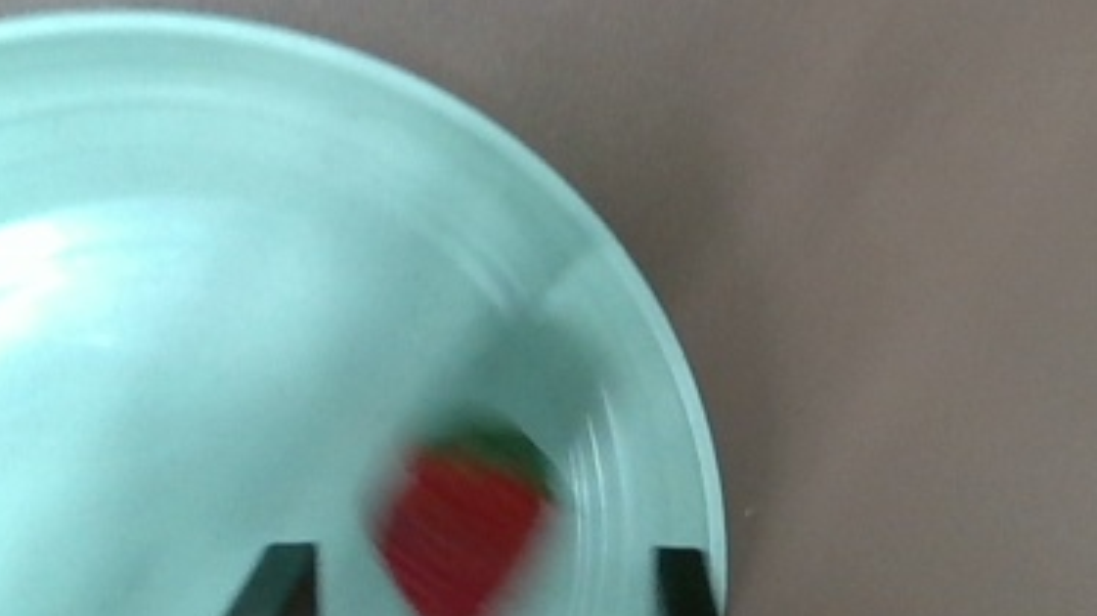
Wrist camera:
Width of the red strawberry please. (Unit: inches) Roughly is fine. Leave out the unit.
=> 1
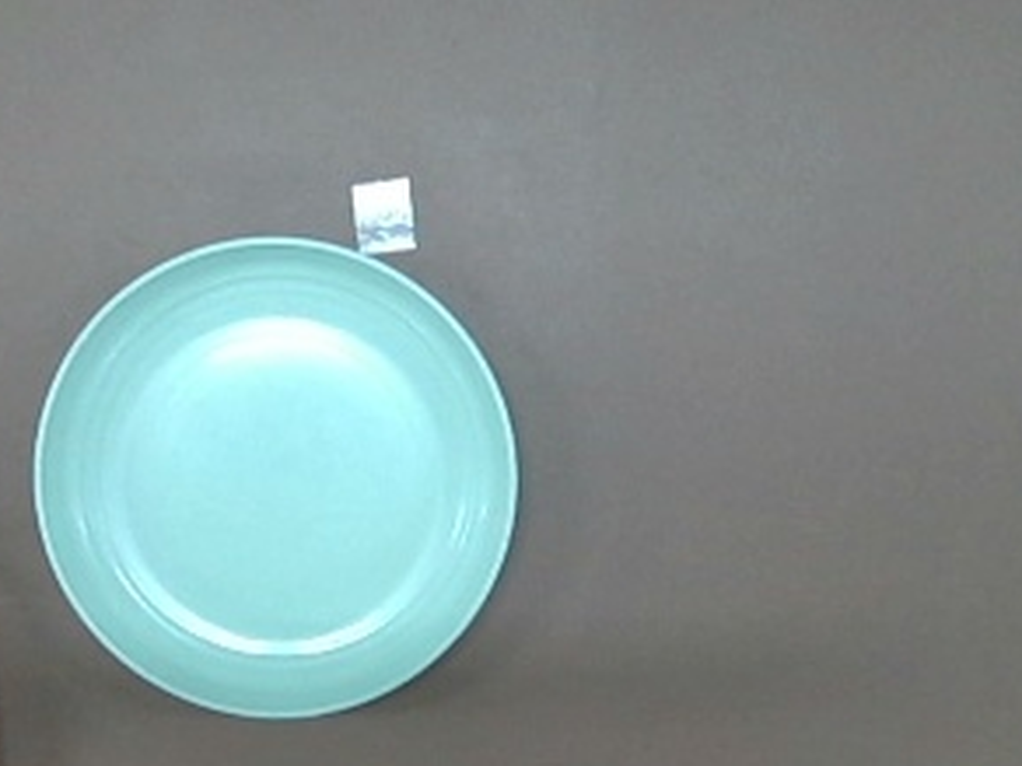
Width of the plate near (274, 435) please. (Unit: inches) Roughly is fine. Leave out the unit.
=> 8
